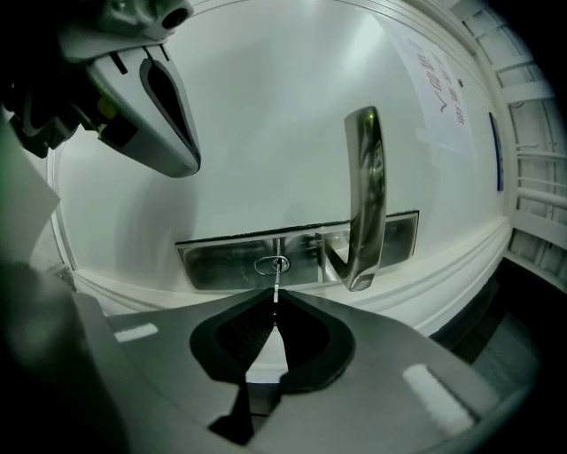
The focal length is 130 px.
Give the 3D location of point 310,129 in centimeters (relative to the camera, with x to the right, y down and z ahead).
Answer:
(2.9, -10.0, 12.1)

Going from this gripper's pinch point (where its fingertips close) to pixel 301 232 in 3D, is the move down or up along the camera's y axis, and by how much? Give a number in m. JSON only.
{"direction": "up", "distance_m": 0.044}

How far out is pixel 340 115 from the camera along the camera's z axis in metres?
0.117

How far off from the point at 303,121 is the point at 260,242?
0.445ft

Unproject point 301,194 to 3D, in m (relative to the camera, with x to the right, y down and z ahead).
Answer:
(0.020, -0.032, 0.139)

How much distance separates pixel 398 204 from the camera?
14.2 cm

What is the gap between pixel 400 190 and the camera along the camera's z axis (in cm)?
13.8

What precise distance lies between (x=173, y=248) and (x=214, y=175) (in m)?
0.113

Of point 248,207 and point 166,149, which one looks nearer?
point 166,149

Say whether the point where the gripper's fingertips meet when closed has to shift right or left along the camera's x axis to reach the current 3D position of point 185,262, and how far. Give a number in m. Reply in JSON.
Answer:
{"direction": "left", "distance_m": 0.117}

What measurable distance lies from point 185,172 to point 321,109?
145 mm

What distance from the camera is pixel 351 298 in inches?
5.77

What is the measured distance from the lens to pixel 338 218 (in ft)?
0.479

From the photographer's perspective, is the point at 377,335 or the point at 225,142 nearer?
the point at 377,335

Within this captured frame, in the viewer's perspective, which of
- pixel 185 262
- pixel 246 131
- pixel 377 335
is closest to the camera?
pixel 377 335

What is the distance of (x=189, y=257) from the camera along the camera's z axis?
0.472ft

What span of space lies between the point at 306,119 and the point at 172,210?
0.186m

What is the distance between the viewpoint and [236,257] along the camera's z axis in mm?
141

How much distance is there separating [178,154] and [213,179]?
2.74 inches

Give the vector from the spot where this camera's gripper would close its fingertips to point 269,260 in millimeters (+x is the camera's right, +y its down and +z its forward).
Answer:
(-7, -14, 35)

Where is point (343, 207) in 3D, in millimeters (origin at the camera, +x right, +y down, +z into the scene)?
(69, -20, 143)

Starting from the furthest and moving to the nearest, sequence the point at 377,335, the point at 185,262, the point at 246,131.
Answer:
the point at 185,262, the point at 246,131, the point at 377,335

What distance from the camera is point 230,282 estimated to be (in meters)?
0.151

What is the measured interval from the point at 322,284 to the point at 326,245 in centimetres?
5.4

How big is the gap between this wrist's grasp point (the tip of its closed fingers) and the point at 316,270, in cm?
6.1

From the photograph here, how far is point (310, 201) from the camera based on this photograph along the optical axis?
141 mm

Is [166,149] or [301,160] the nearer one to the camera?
[166,149]
